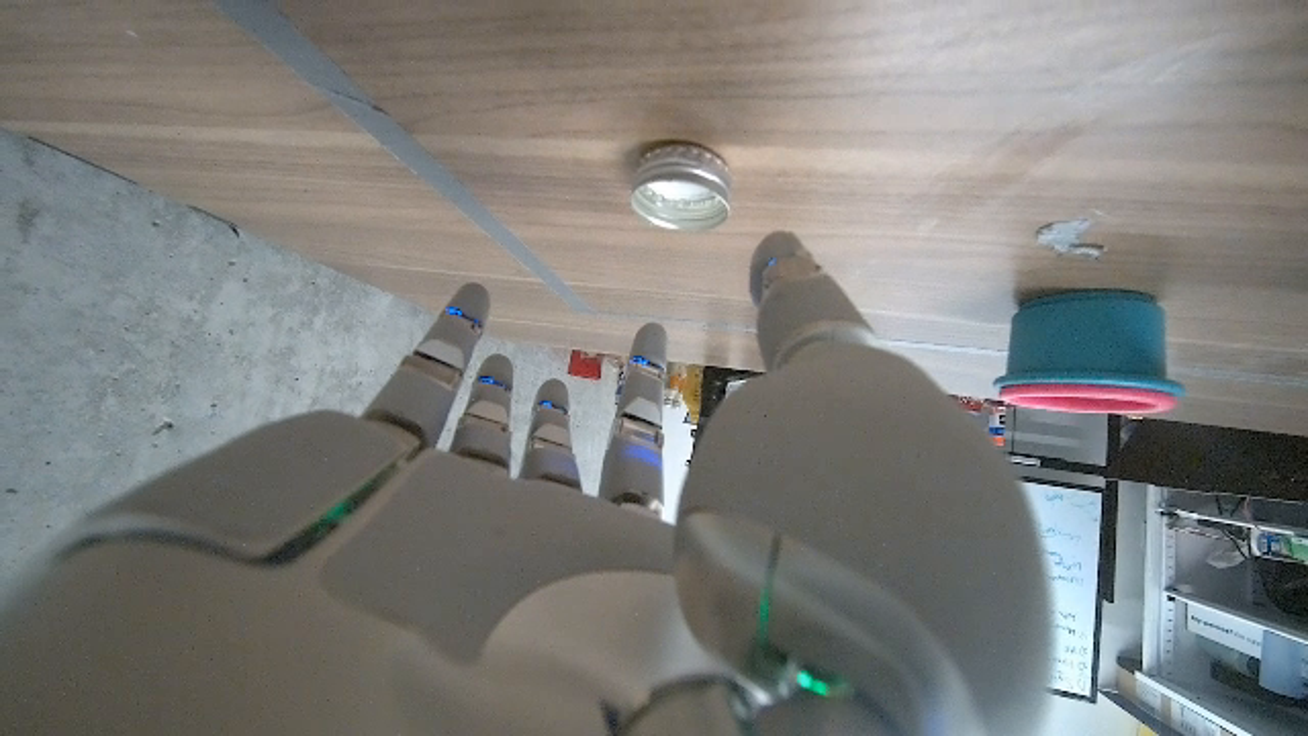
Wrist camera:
**How wide should I open the fingers to get around the bottle cap?
[A] 106 millimetres
[B] 36 millimetres
[C] 52 millimetres
[D] 74 millimetres**
[B] 36 millimetres

**Can you tell how far the bottle cap is from the camera?
[A] 164 millimetres
[B] 94 millimetres**
[A] 164 millimetres

